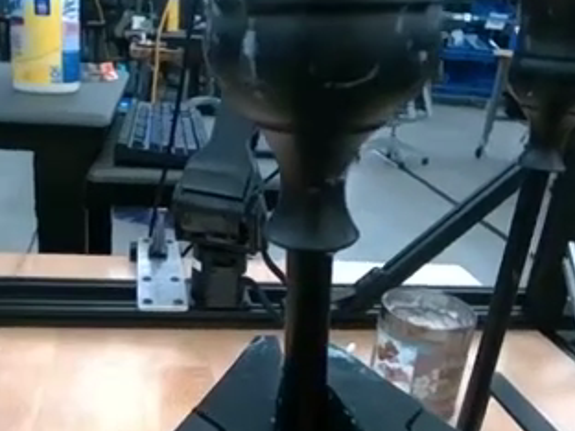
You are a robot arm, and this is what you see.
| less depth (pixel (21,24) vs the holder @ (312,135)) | holder @ (312,135) |
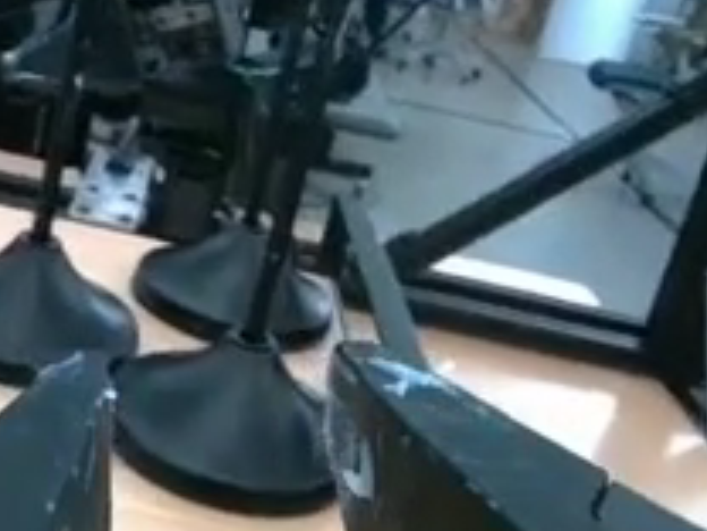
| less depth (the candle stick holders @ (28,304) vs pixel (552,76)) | candle stick holders @ (28,304) |
